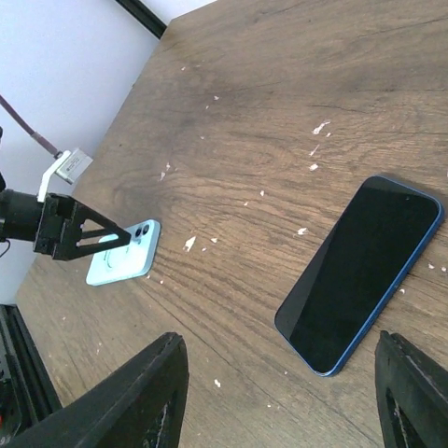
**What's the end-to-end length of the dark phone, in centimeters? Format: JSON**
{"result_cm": 15}

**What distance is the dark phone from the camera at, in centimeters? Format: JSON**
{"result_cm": 26}

